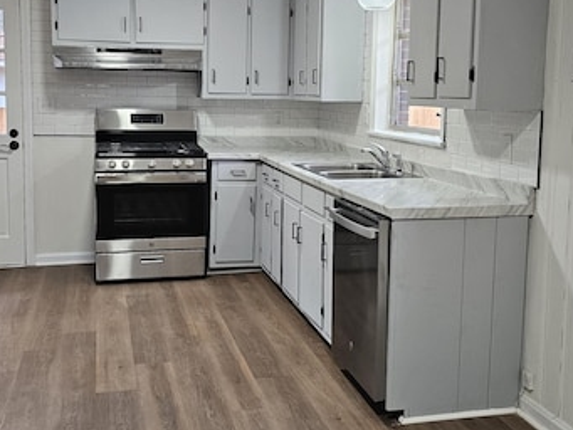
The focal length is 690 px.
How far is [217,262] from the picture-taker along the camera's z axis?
203 inches

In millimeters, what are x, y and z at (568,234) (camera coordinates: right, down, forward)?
(1115, 72, 2804)

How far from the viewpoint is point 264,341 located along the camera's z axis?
3.90 m

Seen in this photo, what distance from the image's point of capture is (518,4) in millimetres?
2804

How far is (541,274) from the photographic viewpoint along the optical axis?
2.97 metres

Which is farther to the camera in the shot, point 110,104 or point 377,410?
point 110,104

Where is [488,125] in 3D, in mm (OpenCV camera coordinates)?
(952, -429, 3300)

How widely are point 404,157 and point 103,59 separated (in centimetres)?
239

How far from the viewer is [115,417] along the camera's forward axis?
2.99 metres

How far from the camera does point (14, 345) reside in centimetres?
376

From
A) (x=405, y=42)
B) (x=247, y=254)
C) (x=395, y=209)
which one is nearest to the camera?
(x=395, y=209)

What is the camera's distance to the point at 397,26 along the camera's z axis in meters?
4.44

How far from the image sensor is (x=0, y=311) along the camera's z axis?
428 centimetres

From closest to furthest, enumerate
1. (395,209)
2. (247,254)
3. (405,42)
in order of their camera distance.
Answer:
(395,209) → (405,42) → (247,254)

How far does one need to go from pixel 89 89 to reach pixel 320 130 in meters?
1.86

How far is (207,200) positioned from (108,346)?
1546 millimetres

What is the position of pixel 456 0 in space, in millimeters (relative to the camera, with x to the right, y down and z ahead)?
(722, -914, 2927)

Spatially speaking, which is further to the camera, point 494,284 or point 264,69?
point 264,69

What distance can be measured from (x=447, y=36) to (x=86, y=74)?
10.4 feet

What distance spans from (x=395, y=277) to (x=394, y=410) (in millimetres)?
585

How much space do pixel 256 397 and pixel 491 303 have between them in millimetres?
1124

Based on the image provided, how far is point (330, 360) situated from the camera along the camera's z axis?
366cm

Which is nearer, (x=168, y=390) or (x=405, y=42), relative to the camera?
(x=168, y=390)
